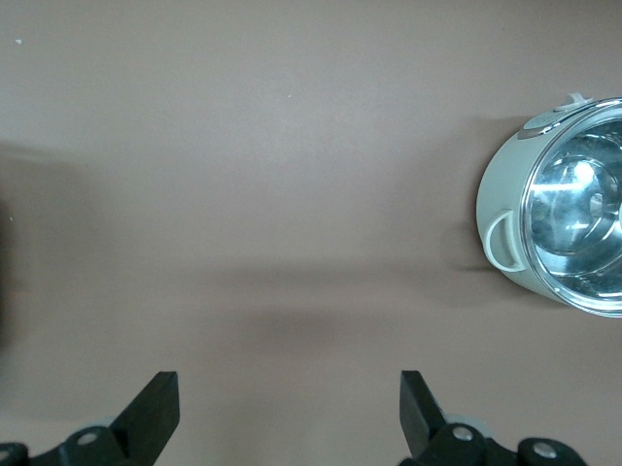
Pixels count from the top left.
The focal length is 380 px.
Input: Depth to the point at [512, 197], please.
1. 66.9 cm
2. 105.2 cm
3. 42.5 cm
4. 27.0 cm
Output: 3.
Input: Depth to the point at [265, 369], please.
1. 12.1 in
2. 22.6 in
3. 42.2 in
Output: 2.
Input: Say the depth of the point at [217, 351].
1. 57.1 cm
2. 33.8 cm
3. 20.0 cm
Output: 1.
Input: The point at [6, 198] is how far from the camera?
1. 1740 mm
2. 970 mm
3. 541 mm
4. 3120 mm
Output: 3.
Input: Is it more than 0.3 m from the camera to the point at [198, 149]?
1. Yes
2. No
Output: 1.
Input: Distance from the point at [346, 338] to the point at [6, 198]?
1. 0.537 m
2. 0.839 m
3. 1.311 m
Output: 1.
